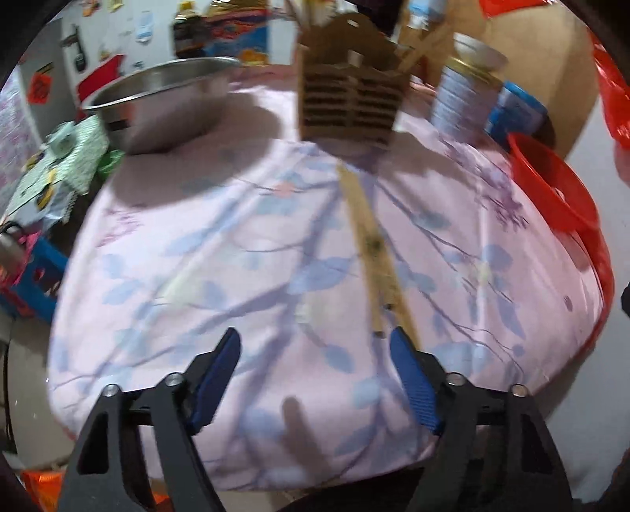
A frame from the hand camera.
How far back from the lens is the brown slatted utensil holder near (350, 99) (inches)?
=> The camera is 10.1 in from the brown slatted utensil holder near (350, 99).
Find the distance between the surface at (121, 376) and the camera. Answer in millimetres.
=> 129 mm, roughly.
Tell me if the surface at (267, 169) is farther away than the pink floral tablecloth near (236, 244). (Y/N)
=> Y
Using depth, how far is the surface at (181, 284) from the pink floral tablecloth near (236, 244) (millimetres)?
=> About 60 mm apart.
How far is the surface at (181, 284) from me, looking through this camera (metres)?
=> Approximately 0.182 m.
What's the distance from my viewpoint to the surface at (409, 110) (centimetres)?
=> Maybe 42.1 cm.
